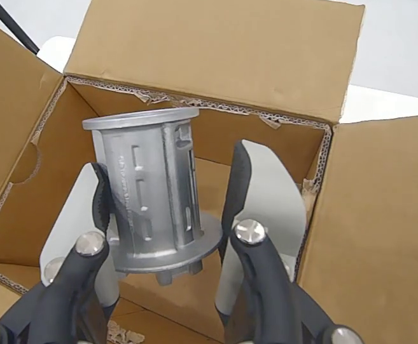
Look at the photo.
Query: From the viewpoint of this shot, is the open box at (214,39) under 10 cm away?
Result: nope
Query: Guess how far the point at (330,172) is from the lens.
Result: 25.4 cm
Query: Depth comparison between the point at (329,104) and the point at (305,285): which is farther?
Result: the point at (329,104)
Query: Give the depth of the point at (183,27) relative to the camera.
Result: 31.5 cm
